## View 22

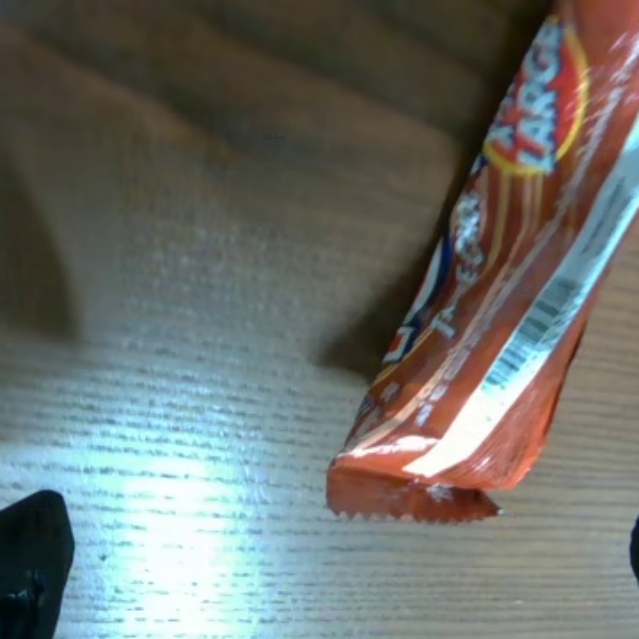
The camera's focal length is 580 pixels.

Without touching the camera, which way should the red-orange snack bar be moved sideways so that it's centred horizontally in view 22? Left.
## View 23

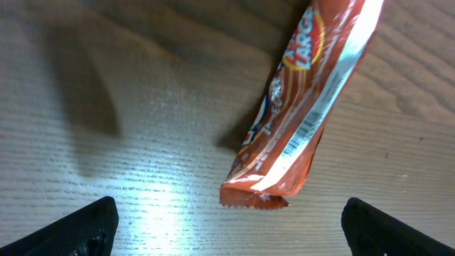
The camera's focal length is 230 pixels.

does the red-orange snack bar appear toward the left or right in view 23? Right.
